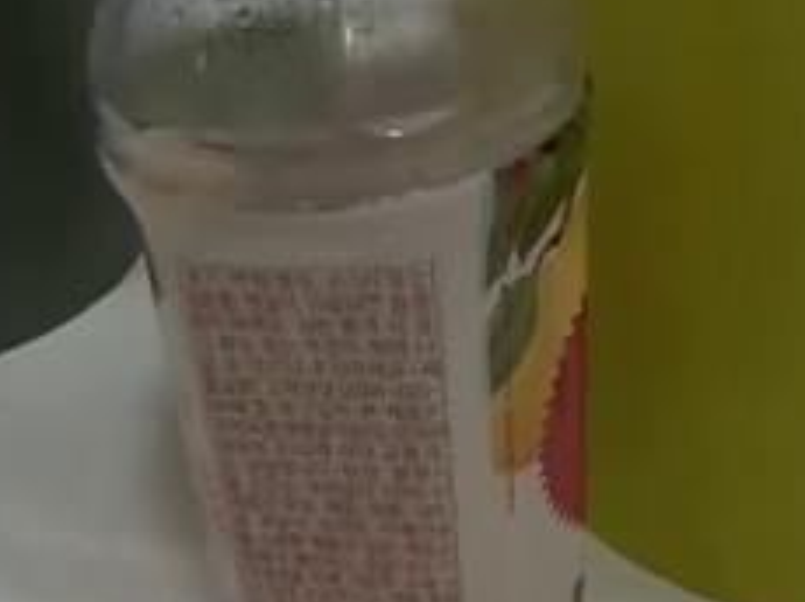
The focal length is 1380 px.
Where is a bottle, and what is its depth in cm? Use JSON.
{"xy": [358, 243], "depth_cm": 16.6}
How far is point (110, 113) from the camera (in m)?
0.171
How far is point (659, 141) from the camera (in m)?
0.234
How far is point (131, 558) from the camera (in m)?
0.325
